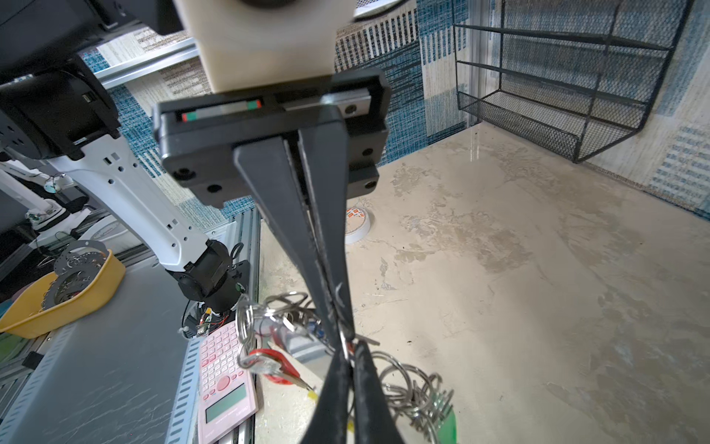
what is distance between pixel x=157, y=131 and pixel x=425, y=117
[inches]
30.3
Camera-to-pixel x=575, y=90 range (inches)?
19.4
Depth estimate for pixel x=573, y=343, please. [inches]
12.1
